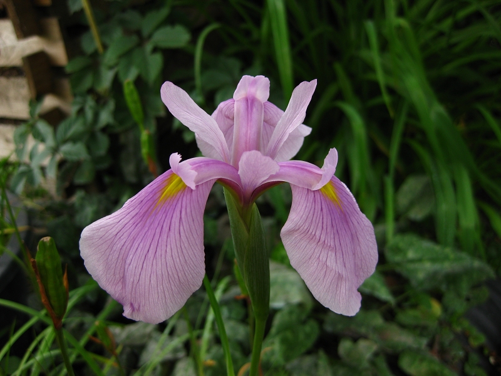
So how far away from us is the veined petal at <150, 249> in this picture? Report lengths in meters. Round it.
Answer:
0.20 m
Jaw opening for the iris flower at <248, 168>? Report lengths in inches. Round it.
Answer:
4 in
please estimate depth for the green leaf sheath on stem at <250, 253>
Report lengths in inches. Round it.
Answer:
8 in
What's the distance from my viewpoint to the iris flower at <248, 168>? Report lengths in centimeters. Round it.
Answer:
20 cm
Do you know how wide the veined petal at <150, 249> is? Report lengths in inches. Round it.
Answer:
2 in
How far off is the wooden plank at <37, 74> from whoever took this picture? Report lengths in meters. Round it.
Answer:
0.43 m
